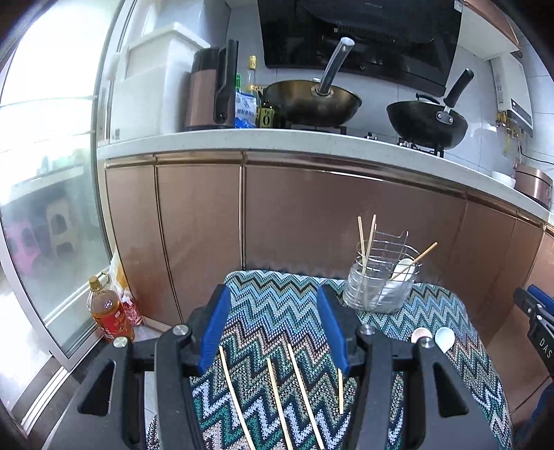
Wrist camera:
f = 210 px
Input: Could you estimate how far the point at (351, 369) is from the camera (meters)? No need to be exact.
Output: 0.06 meters
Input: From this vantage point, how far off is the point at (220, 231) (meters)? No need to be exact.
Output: 0.52 meters
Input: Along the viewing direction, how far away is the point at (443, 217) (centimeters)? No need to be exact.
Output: 40 centimeters
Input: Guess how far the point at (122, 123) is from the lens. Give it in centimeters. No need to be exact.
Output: 46 centimeters
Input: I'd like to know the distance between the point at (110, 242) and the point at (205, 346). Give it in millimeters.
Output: 983 millimeters
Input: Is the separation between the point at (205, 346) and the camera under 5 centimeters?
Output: nope
